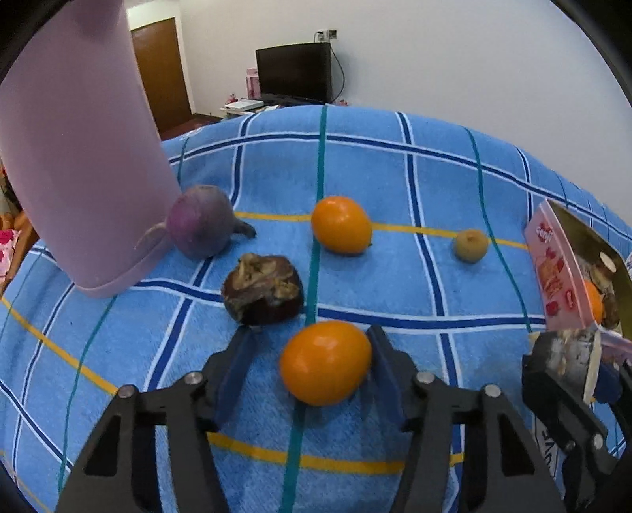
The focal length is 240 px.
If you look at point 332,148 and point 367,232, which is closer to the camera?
point 367,232

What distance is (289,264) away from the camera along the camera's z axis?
128 millimetres

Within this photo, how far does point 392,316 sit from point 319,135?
0.163 meters

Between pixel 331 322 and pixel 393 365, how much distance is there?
0.102ft

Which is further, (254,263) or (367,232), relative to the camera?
(367,232)

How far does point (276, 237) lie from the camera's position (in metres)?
0.172

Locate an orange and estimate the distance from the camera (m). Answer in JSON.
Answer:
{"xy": [324, 361], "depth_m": 0.086}

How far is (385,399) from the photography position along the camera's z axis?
0.078 meters

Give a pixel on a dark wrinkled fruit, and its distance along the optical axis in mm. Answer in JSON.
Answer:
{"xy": [262, 294], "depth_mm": 112}

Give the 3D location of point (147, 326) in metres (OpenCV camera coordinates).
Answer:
(-0.101, 0.036, 0.124)

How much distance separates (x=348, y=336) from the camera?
0.092 m

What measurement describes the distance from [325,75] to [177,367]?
1651 millimetres

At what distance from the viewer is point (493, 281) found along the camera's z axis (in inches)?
5.61

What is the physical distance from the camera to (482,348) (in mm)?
112

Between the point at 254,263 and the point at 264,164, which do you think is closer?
the point at 254,263

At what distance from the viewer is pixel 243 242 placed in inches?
6.74

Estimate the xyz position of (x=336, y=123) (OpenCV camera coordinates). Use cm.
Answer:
(2.5, -13.5, 19.3)

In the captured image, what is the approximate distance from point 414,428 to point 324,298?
0.291 feet

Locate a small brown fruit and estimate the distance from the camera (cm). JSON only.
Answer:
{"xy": [469, 245], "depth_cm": 14.5}

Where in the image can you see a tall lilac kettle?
(79, 157)

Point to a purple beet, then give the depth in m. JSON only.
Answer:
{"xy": [201, 220], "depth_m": 0.136}

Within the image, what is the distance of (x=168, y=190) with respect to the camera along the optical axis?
16.1 cm
